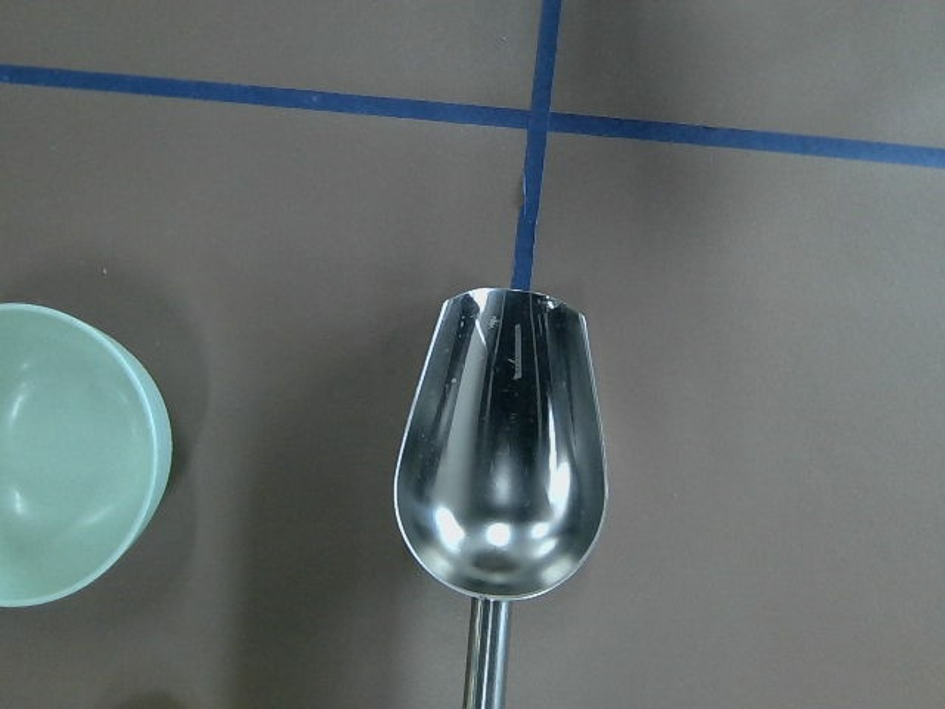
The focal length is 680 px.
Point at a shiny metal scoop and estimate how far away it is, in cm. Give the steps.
Pixel: (499, 483)
Edge pixels: (394, 497), (606, 497)
Apparent size = 606 - 394 = 212 px
Physical size ~ 9.9 cm
Depth = focal length * physical size / apparent size = 680 * 9.9 / 212 = 31.8 cm
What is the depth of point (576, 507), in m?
0.320
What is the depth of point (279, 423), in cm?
35.5
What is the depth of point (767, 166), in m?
0.349
